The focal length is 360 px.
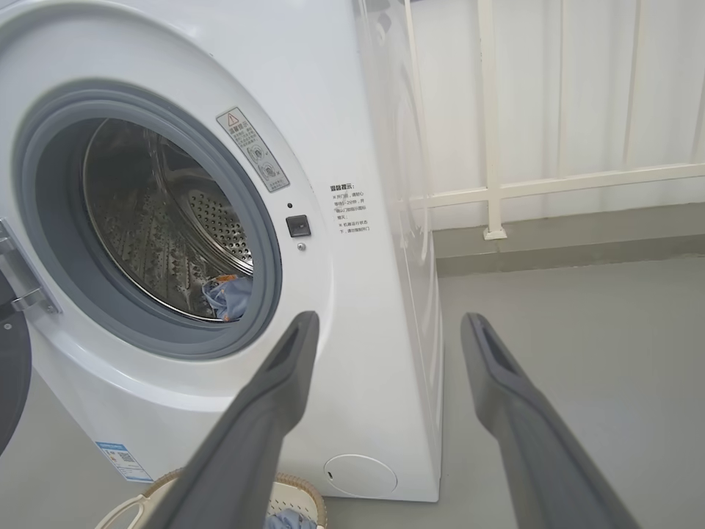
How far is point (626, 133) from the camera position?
101.7 centimetres

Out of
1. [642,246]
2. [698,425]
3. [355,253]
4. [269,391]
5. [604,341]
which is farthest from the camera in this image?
[642,246]

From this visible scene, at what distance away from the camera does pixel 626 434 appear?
1.742ft

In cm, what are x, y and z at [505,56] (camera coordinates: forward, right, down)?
(103.4, 43.9, -59.5)

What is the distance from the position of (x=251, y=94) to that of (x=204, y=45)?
0.050 metres

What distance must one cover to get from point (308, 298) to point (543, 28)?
3.485ft

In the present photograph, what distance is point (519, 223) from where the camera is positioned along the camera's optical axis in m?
1.267

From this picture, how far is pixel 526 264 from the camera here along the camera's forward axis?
42.77 inches

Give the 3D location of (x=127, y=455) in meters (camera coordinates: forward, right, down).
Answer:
(0.621, -0.393, 0.334)

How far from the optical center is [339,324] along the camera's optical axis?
0.391m

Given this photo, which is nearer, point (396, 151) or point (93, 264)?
point (396, 151)

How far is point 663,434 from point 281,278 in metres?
0.645

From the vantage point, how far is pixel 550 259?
1.060 metres

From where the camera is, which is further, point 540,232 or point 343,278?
point 540,232

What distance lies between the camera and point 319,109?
0.305m

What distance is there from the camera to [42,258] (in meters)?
0.480

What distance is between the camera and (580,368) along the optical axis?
682 millimetres

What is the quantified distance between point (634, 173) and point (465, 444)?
992 millimetres

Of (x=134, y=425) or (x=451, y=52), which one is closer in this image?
(x=134, y=425)

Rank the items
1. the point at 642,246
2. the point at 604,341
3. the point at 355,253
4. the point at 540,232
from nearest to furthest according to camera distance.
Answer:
the point at 355,253 → the point at 604,341 → the point at 642,246 → the point at 540,232

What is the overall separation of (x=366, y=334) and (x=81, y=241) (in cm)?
42.6

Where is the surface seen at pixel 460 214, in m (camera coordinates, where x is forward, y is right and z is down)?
(1.260, 0.382, -0.178)

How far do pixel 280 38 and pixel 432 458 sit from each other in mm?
505
